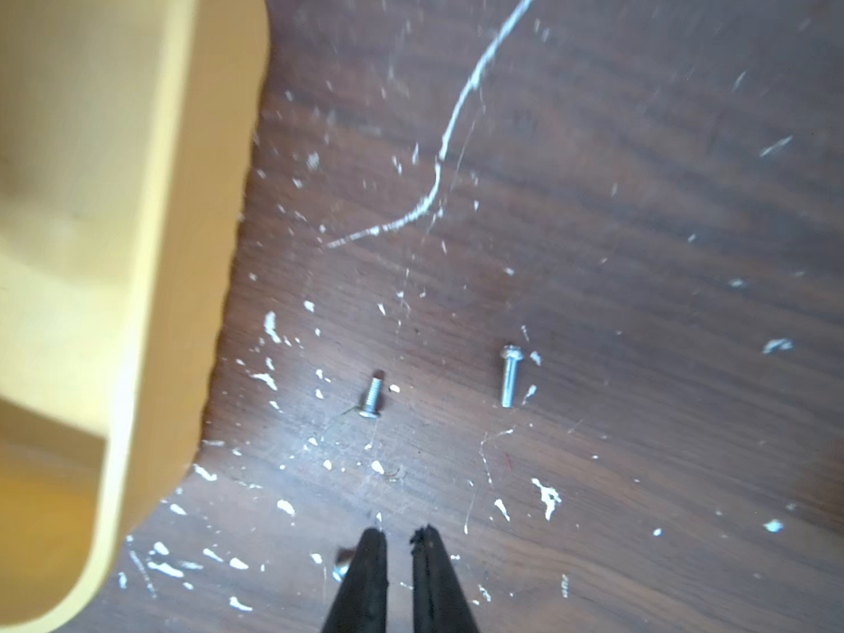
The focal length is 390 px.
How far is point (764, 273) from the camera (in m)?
0.151
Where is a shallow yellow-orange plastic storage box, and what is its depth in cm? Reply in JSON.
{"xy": [47, 127], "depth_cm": 16.1}
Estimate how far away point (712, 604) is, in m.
0.171
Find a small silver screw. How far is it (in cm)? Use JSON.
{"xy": [513, 354], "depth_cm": 15.7}
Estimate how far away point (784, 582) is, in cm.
16.7
